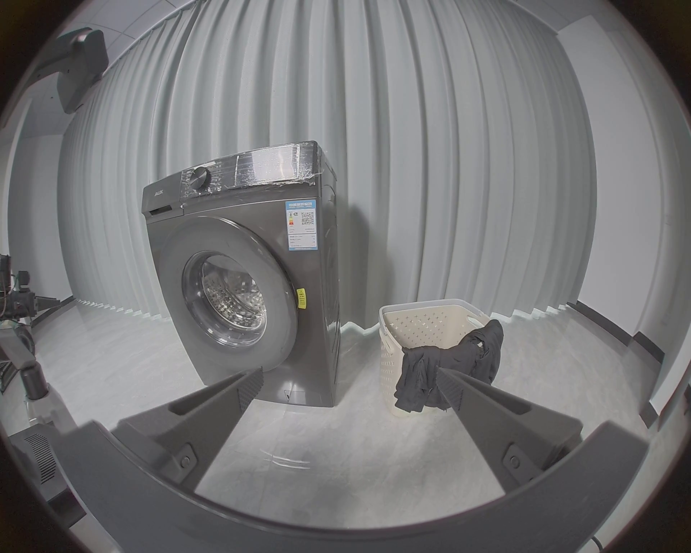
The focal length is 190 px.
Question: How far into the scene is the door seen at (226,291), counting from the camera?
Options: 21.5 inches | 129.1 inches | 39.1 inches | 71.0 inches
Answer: 21.5 inches

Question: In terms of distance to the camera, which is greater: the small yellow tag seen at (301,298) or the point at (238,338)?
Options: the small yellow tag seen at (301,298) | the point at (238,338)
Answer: the point at (238,338)

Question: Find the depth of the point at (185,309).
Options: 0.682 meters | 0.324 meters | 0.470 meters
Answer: 0.470 meters

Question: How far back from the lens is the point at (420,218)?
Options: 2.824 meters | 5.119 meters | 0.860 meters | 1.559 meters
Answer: 0.860 meters

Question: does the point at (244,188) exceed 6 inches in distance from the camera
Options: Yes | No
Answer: Yes

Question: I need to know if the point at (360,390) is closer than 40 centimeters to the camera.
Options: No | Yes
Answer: No

